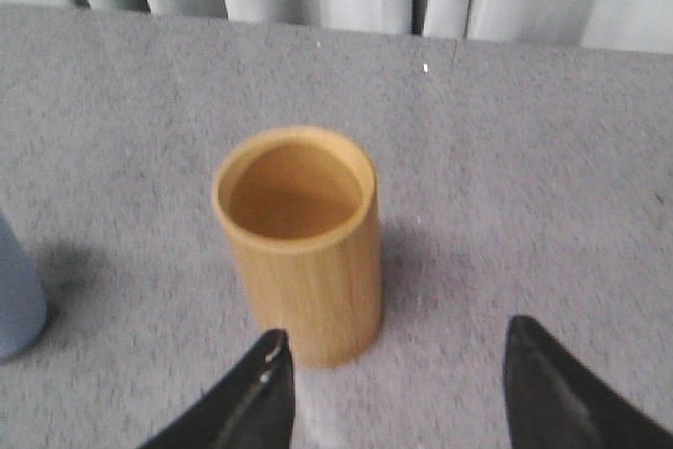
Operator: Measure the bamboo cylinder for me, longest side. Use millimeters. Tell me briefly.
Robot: Taking its longest dimension, the bamboo cylinder measures about 138 mm.
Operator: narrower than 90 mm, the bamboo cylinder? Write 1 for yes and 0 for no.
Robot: 1
